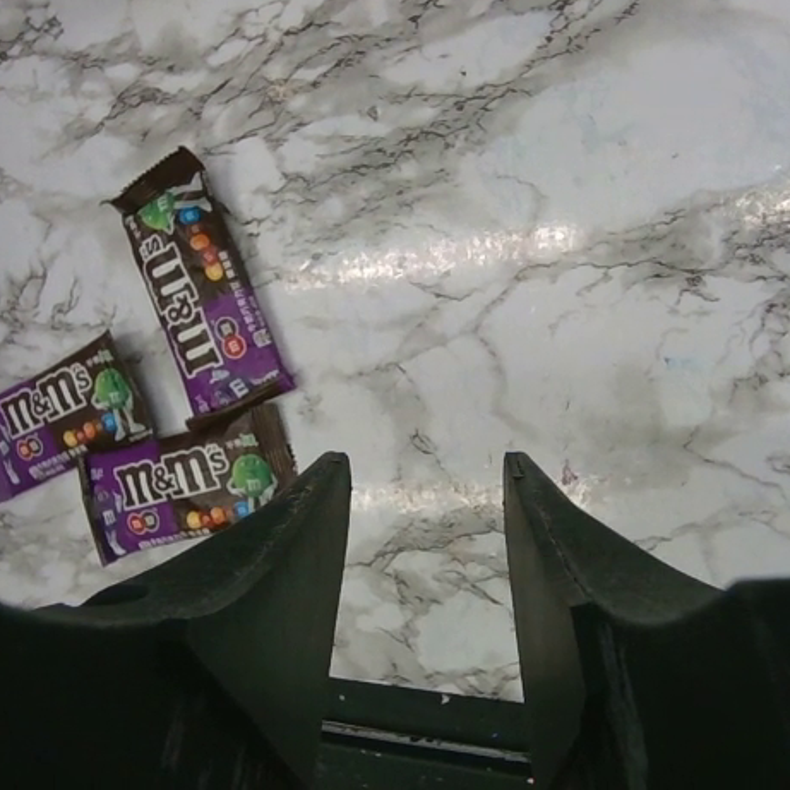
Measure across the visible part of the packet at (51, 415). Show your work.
Real span ≈ 5.3 cm
Edge pixels: (34, 377), (73, 463)
Span in the image = √((73 − 34)² + (463 − 377)²) = 94 px
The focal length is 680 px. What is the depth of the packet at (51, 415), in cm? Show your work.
Distance from the camera = focal length × real span ÷ span in the image = 680 × 5.3 ÷ 94 = 38.3 cm
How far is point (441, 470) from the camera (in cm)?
31.2
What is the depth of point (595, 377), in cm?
28.2
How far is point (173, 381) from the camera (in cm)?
36.0
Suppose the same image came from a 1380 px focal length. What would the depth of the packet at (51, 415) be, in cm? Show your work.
Distance from the camera = focal length × real span ÷ span in the image = 1380 × 5.3 ÷ 94 = 77.8 cm
